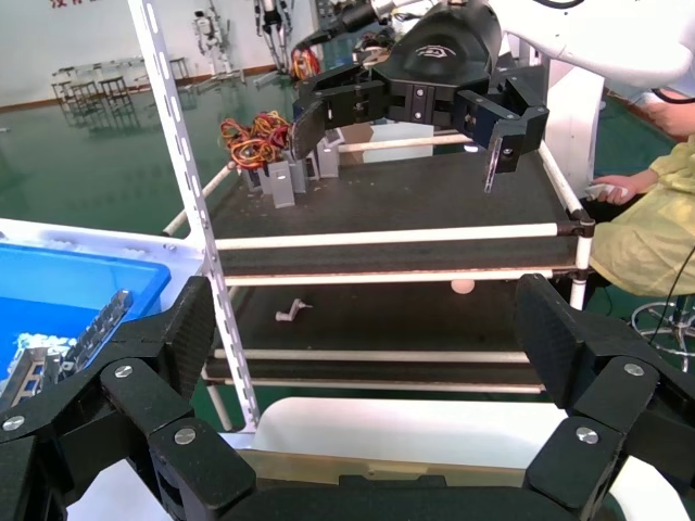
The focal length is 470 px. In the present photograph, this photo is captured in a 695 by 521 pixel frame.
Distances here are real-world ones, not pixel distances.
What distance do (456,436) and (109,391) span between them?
30.91 inches

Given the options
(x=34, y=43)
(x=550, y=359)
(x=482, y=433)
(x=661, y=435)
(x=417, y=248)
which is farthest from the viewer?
(x=34, y=43)

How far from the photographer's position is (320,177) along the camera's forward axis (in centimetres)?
160.4

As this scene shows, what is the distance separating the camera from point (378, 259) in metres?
1.148

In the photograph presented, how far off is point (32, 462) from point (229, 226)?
4.376 ft

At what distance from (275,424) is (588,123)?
173.0 cm

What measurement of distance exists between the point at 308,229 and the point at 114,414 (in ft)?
3.920

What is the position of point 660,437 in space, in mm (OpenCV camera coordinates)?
(66, 37, 100)

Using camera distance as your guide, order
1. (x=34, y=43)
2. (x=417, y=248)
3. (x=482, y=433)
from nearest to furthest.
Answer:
(x=482, y=433) < (x=417, y=248) < (x=34, y=43)

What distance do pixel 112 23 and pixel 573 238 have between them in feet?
18.759

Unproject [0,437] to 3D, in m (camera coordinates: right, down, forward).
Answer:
(-0.065, 0.033, 0.086)

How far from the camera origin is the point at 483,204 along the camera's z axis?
4.193 ft

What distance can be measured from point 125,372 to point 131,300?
469mm

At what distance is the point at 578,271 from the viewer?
108.2 centimetres

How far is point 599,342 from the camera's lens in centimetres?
11.7

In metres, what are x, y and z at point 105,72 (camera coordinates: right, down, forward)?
(-2.773, -2.163, 5.338)

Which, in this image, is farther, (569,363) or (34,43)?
(34,43)

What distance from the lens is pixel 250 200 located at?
1529 mm

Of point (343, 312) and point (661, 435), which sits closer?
point (661, 435)

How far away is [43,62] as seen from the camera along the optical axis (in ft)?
17.303

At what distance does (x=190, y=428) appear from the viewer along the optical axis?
86 mm

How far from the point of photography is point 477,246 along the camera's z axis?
3.667ft
